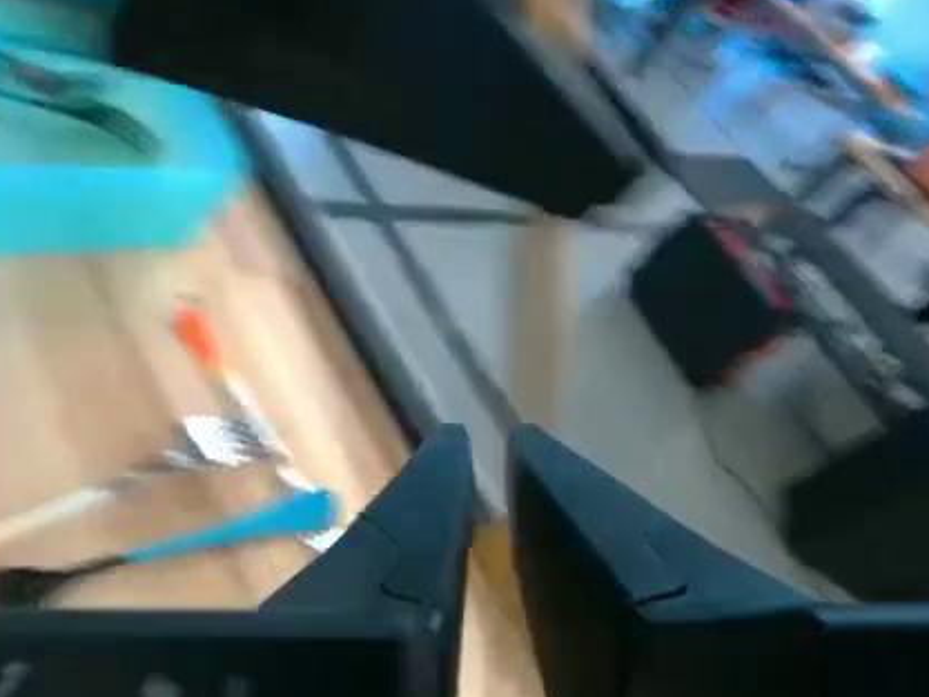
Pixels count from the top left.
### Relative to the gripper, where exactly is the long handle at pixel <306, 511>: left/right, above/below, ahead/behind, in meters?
Left: 0.075 meters, down: 0.159 meters, forward: 0.221 meters.

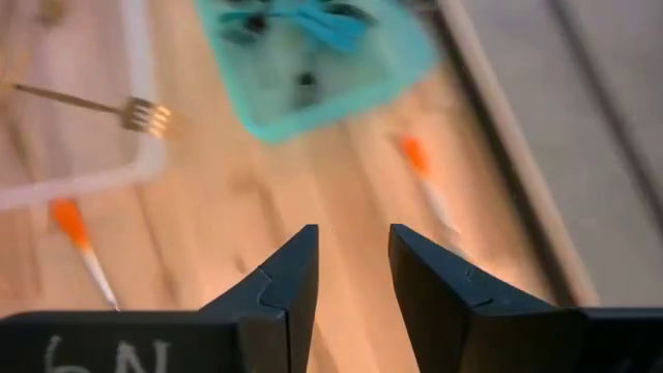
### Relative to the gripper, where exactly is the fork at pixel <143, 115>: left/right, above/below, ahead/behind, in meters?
Left: 0.159 meters, up: 0.012 meters, forward: 0.173 meters.

